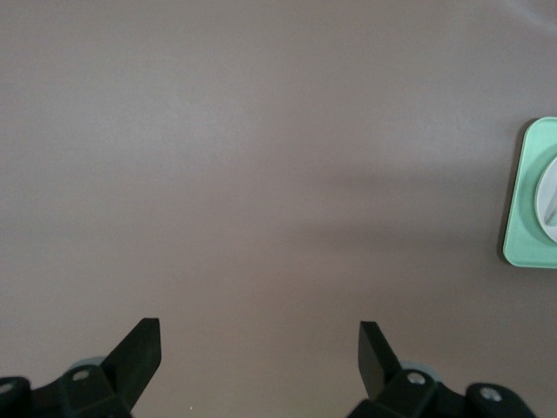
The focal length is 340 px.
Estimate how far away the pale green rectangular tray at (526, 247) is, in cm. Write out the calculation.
Real size ≈ 25.4 cm
Opposite edges: (530, 126), (530, 266)
Size in pixels = 266 - 126 = 140 px
Distance from the camera = focal length · real size / size in pixels = 340 · 25.4 / 140 = 61.7 cm
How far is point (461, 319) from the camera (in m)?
0.64
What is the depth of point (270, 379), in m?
0.65
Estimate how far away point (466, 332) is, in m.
0.64
